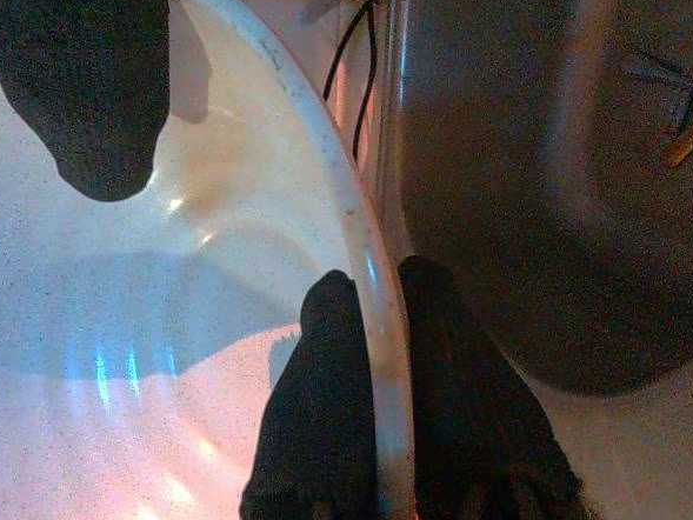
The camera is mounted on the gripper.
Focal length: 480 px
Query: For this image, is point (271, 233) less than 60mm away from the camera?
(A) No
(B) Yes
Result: (A) No
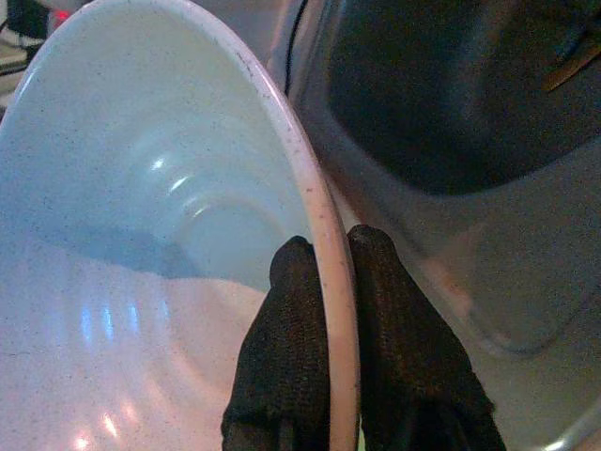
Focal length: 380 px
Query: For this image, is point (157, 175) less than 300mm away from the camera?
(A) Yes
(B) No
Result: (A) Yes
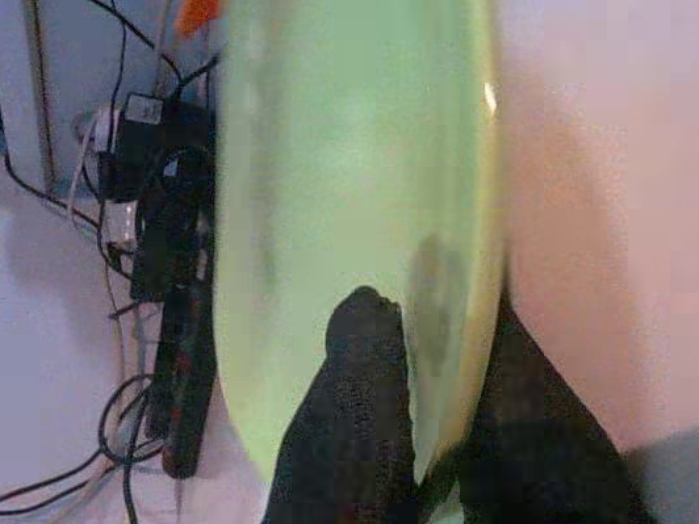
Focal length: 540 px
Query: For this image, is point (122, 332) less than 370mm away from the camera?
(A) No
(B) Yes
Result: (A) No
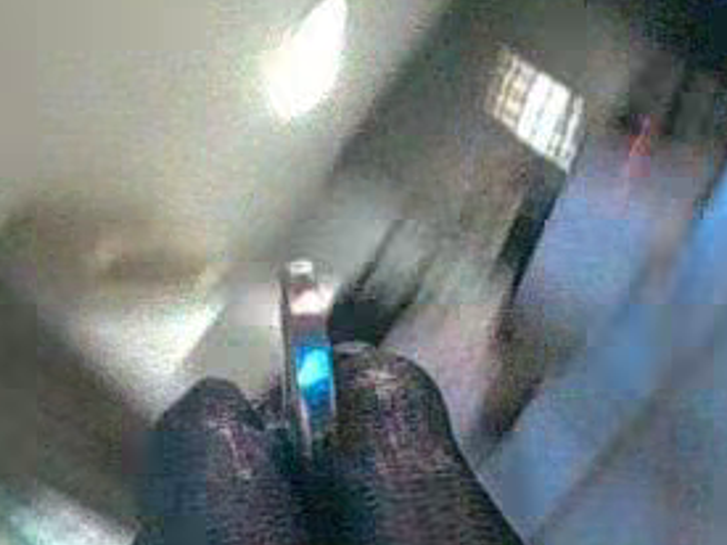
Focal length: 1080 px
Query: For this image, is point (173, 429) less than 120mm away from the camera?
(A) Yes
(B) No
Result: (A) Yes
